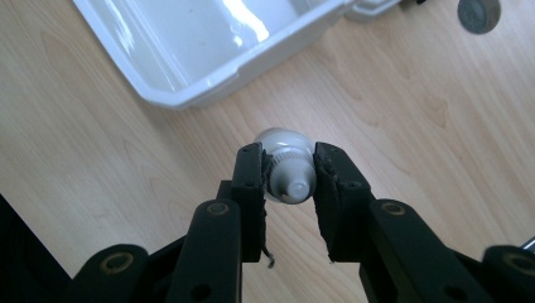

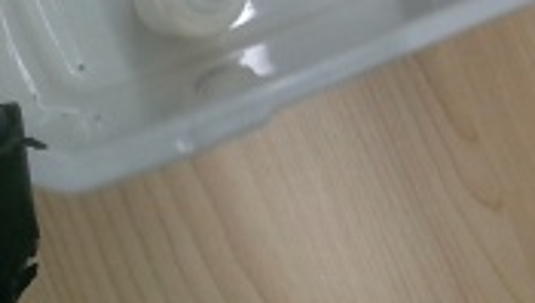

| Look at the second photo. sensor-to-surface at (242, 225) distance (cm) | 26 |
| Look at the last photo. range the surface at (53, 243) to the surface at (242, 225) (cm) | 7 |
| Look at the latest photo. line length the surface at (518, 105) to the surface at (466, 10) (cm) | 17 |
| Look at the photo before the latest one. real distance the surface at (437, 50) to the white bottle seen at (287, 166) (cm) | 28 |
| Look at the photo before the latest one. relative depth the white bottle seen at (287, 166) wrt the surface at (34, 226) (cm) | -17 |
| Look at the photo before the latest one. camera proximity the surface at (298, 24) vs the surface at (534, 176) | surface at (298, 24) |
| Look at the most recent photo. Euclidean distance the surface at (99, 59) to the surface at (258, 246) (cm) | 9 |
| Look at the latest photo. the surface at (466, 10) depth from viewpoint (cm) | 14 |
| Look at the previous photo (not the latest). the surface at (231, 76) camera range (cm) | 15 |
